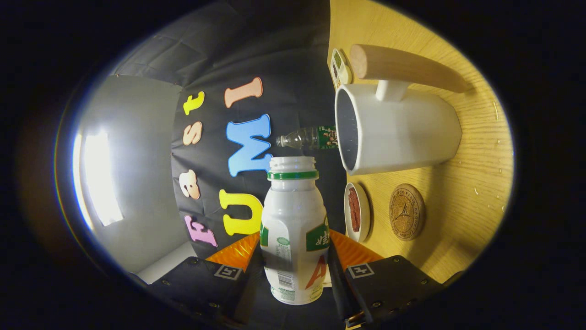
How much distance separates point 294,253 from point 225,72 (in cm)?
123.7

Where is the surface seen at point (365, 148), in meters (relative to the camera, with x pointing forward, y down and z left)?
(0.078, -0.014, -0.038)

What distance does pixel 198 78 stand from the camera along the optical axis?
81.1 centimetres

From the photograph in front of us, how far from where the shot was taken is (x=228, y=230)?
0.839m

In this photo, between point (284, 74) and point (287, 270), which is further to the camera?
point (284, 74)

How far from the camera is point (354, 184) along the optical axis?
0.349 m

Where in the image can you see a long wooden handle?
[407, 68]

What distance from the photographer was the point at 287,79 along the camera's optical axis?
28.83 inches

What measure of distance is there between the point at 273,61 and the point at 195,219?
141.1 cm

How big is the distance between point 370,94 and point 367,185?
0.311 metres

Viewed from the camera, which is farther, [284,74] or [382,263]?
[284,74]

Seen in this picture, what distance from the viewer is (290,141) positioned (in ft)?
1.218

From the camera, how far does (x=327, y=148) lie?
0.352 m

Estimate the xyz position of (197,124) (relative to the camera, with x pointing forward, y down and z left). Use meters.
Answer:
(0.865, -0.386, 0.727)

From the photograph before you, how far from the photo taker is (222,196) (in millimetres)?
847

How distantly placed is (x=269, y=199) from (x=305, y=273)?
0.075m

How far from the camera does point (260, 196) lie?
80.1 centimetres

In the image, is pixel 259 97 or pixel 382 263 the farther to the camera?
pixel 259 97

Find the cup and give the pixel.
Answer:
(393, 133)

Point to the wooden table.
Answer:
(458,201)
